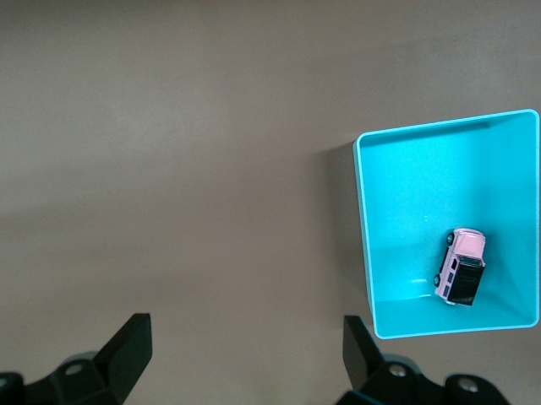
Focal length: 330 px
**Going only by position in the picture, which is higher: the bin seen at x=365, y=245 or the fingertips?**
the bin seen at x=365, y=245

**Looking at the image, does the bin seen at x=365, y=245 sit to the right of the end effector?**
yes

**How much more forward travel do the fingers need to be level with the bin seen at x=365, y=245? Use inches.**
13.1 in

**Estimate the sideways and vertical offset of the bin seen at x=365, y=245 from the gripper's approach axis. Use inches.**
right: 6.1 in; down: 1.7 in

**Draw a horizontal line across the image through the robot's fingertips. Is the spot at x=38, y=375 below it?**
yes

